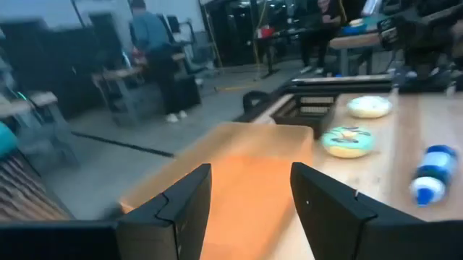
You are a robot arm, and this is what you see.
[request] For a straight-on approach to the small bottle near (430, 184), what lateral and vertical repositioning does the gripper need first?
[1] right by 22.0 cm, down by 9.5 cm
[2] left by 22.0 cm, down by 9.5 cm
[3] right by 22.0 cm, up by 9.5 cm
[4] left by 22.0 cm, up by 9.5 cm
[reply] 1
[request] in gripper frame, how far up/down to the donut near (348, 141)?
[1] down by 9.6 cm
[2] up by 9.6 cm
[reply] 1
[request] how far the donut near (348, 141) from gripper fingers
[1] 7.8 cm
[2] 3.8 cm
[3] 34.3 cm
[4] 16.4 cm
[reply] 3
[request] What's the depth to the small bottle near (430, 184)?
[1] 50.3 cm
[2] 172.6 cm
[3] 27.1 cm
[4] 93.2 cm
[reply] 3
